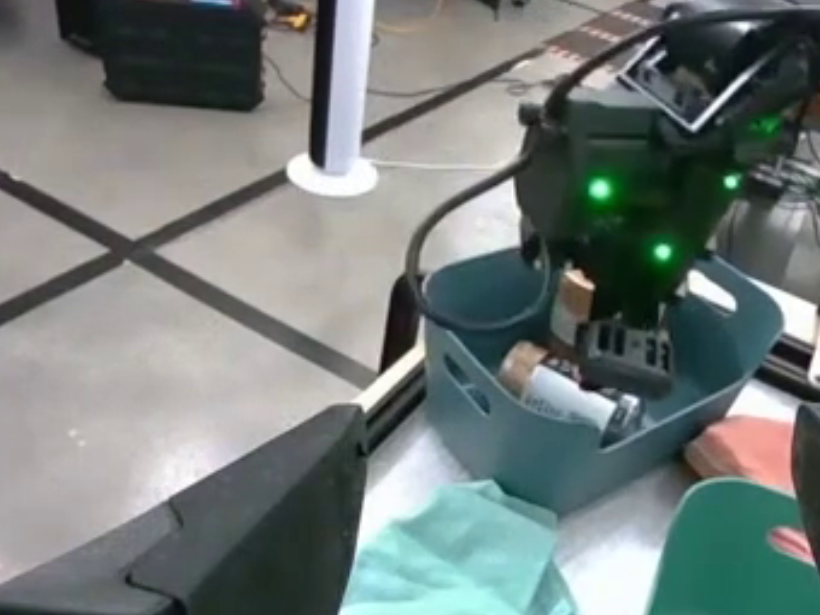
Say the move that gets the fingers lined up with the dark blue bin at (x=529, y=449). 0.003 metres to the left, 0.216 metres down.
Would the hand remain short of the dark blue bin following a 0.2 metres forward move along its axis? Yes.
